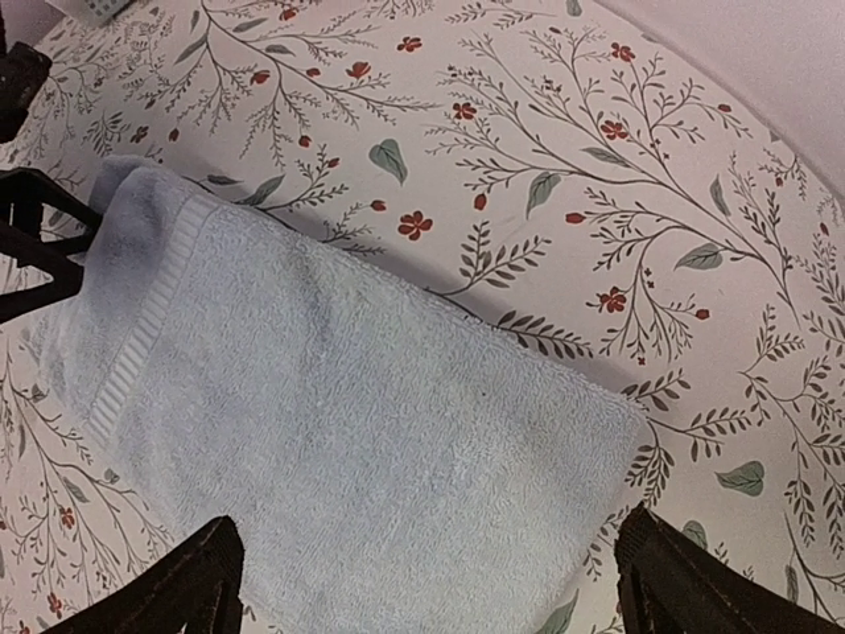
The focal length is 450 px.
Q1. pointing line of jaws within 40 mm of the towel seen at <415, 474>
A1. no

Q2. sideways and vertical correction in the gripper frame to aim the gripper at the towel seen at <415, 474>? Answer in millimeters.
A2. 5 mm left, 63 mm down

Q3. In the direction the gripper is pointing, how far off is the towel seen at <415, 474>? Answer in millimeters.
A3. around 85 mm

